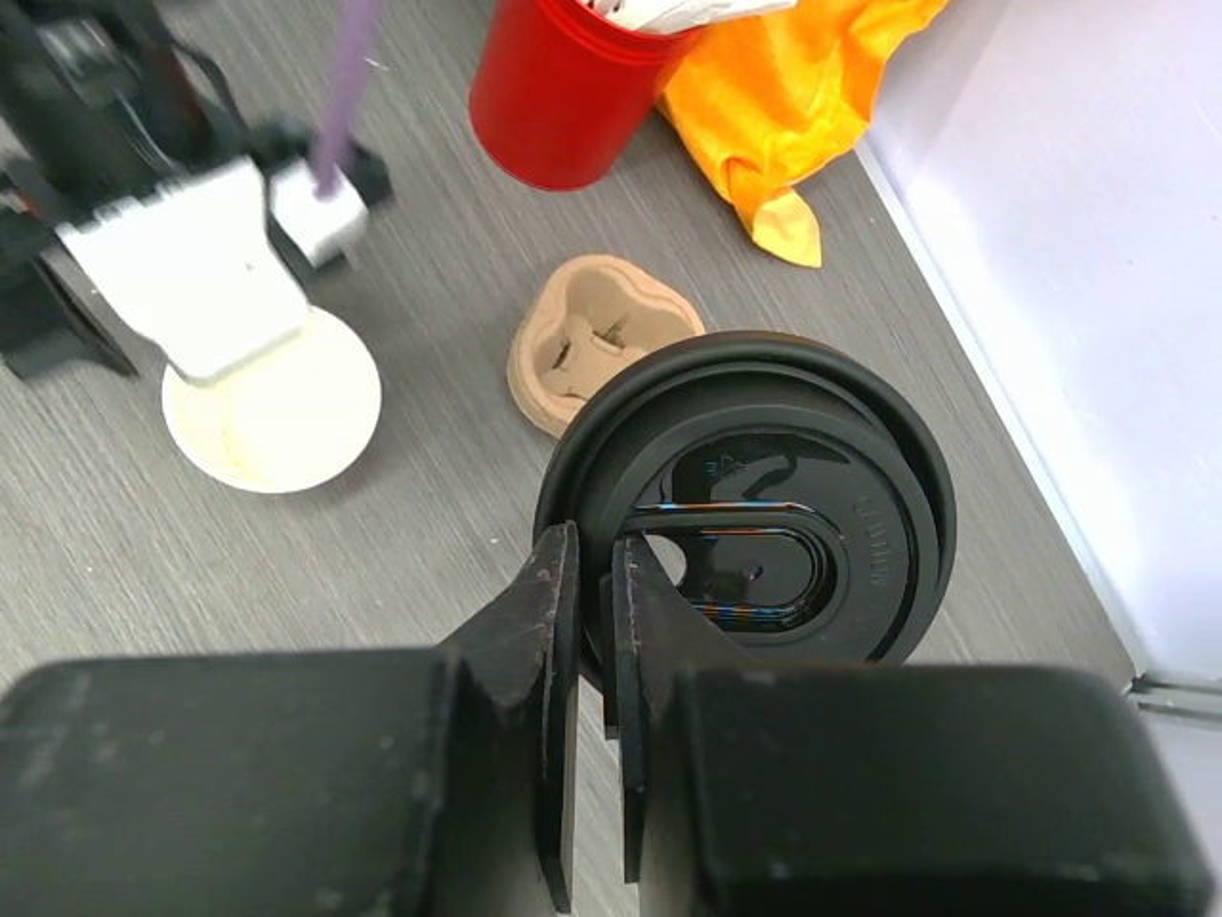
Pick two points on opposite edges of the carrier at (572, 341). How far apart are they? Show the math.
Physical span ~ 10.9 cm
Opposite edges: (508, 387), (658, 281)
Span in the image = sqrt((658 - 508)**2 + (387 - 281)**2) = 184 px
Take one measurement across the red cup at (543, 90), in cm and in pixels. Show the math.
Physical span ~ 10.5 cm
Opposite edges: (477, 75), (646, 115)
Span in the image = sqrt((646 - 477)**2 + (115 - 75)**2) = 174 px
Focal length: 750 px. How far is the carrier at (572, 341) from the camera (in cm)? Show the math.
Depth = focal length * physical span / span in the image = 750 * 10.9 / 184 = 44.4 cm
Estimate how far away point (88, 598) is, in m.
0.37
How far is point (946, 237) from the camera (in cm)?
60.8
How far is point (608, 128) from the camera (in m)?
0.44
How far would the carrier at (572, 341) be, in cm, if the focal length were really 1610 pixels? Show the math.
Depth = focal length * physical span / span in the image = 1610 * 10.9 / 184 = 95.4 cm
